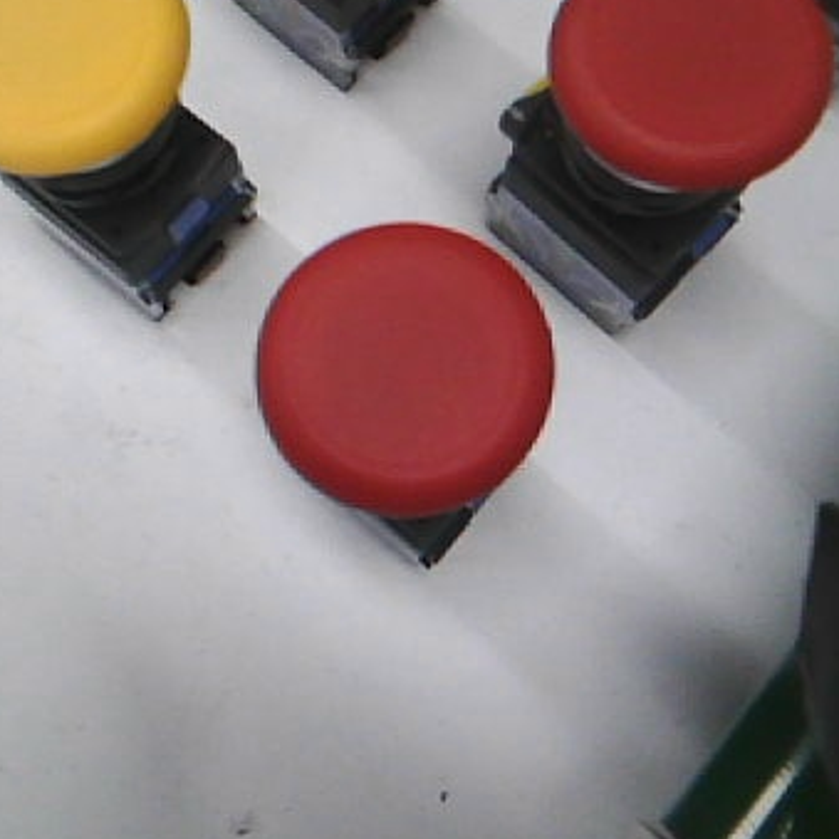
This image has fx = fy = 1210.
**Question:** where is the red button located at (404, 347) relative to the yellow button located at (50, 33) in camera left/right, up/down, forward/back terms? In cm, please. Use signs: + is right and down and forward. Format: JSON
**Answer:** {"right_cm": 4.8, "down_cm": 4.2, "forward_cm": -1.2}

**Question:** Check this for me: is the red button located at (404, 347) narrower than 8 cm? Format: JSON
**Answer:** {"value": true}

